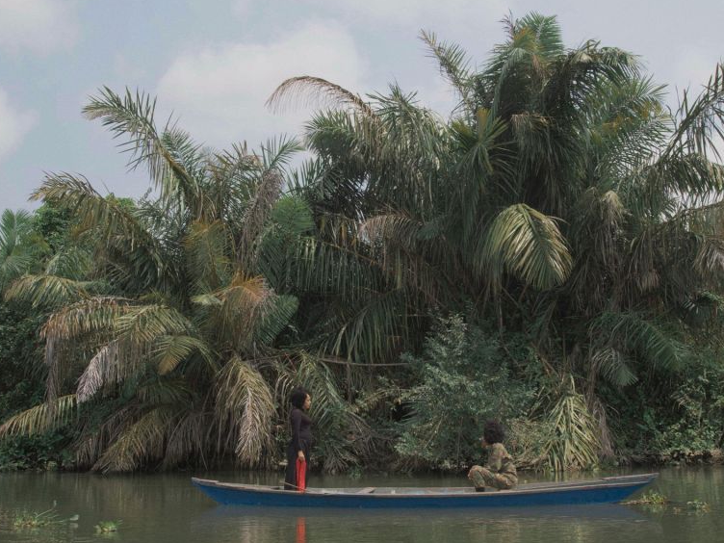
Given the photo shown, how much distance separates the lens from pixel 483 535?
8490mm

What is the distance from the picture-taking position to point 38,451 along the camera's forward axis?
1759 centimetres

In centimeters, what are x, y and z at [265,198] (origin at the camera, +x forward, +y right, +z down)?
(1646, -178, -134)

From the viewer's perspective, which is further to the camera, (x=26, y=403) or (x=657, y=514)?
(x=26, y=403)

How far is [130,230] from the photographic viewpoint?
53.1 feet

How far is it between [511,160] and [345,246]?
351cm

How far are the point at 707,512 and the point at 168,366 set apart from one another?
26.5 feet

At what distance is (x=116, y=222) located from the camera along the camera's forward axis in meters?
16.0

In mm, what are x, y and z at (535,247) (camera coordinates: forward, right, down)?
(14133, 2764, -375)

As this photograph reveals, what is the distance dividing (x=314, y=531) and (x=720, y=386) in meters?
9.93

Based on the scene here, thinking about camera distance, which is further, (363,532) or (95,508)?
(95,508)

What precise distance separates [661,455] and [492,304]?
4.10 m

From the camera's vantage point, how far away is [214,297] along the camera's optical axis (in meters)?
14.5

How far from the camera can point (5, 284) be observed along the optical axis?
63.1ft

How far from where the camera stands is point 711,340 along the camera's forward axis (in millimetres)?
16766

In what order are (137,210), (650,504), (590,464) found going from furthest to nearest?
(137,210)
(590,464)
(650,504)

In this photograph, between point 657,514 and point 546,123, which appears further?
point 546,123

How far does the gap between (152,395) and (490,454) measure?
7041mm

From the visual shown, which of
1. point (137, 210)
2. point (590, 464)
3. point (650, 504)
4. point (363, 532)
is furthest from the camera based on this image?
point (137, 210)

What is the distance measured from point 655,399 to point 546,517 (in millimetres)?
8078

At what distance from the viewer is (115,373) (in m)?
14.4

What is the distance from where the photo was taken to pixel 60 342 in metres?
14.4

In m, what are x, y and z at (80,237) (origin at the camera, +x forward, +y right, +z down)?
(16.91, -5.28, -0.64)
